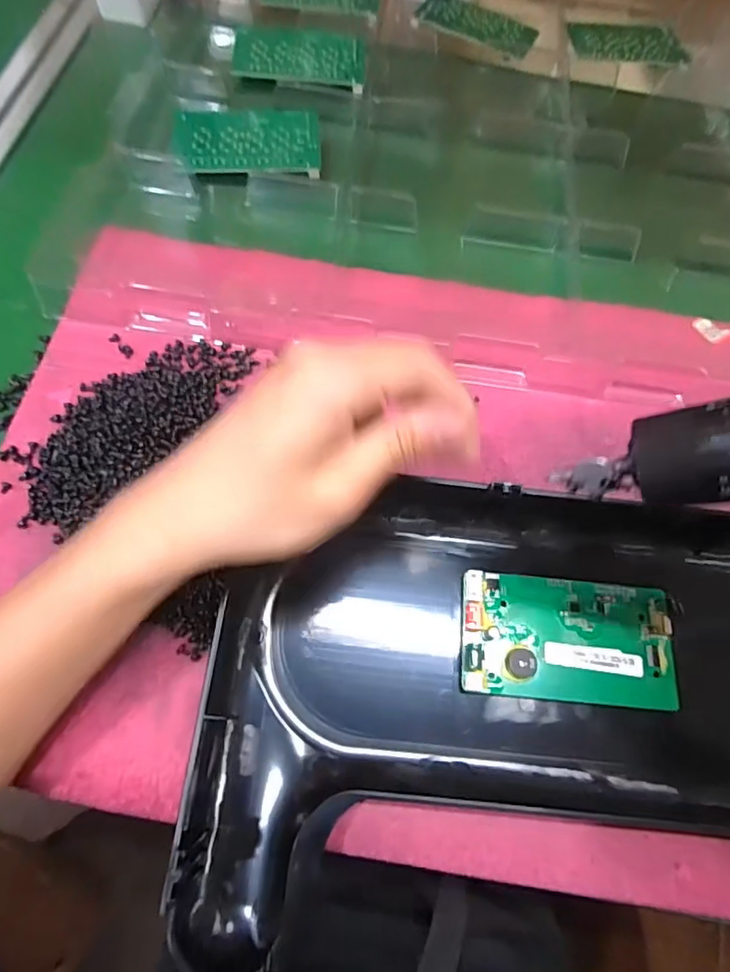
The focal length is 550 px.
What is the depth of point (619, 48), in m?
0.487
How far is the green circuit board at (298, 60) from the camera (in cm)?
44.4
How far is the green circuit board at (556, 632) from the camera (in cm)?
27.8
